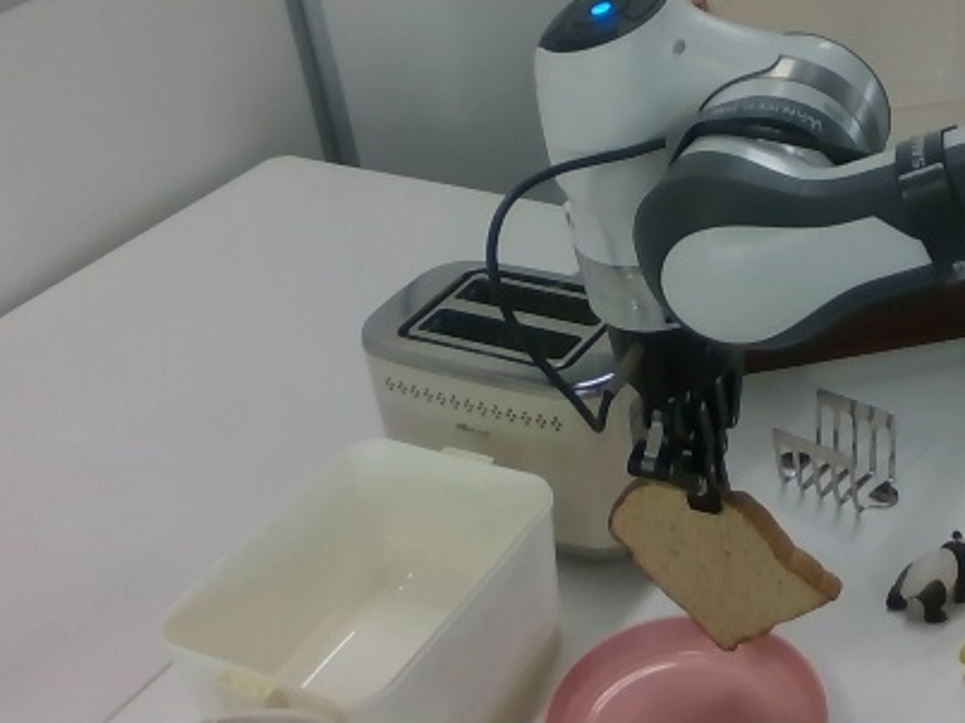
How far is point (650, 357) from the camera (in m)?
0.83
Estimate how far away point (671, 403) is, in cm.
85.6
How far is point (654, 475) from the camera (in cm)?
85.9
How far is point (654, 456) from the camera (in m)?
0.86
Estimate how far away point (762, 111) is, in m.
0.69
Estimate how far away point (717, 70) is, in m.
0.71
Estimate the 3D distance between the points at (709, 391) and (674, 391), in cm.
5.8
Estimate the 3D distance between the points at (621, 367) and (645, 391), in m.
0.02
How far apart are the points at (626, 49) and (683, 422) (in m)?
0.26
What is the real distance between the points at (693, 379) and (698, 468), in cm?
9.1
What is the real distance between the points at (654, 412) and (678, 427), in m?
0.02
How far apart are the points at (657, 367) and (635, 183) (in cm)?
13.3
